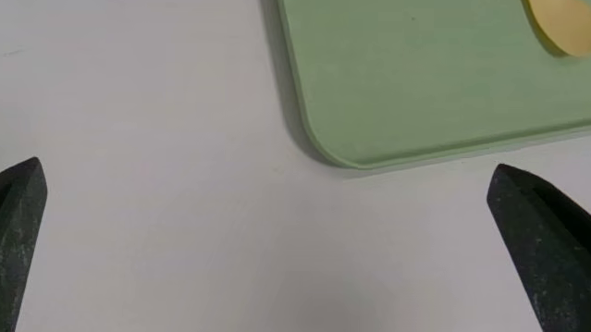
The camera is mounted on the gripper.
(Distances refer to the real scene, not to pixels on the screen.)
Euclidean the spot at pixel column 437, row 191–the spot at pixel column 185, row 54 = 16.8 centimeters
the spot at pixel column 31, row 297 distance to camera = 27.3 centimeters
true distance the spot at pixel column 532, row 223 to the spot at pixel column 31, row 297 = 23.8 centimeters
farther item, the spot at pixel column 93, row 267 vs the spot at pixel column 532, row 223 = the spot at pixel column 93, row 267
